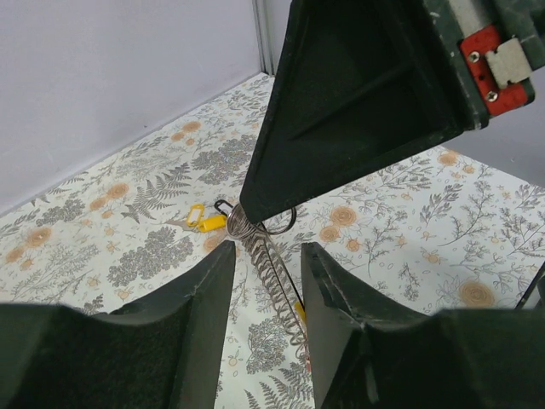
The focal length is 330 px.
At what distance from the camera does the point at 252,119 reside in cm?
71.4

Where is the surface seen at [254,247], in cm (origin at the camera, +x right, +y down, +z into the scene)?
(-0.9, 1.7, 14.5)

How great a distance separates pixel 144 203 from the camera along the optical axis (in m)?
0.581

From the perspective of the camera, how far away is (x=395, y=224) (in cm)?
49.1

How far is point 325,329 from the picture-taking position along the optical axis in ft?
0.288

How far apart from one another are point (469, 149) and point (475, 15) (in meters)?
0.624

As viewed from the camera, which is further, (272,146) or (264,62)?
(264,62)

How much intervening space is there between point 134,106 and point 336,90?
69.6 cm

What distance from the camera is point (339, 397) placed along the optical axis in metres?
0.075

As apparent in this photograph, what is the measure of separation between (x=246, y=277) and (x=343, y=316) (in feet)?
1.310

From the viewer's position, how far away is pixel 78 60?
587mm

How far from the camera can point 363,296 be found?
3.36 inches

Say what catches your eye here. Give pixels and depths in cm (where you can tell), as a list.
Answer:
- keyring (272,273)
- yellow key (209,223): 52.6 cm

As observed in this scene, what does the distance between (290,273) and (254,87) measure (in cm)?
52.9

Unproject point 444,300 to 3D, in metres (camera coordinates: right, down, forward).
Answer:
(0.211, 0.113, 0.407)

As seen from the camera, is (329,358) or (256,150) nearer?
(329,358)

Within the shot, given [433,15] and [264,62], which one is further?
[264,62]

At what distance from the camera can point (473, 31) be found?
0.076 m
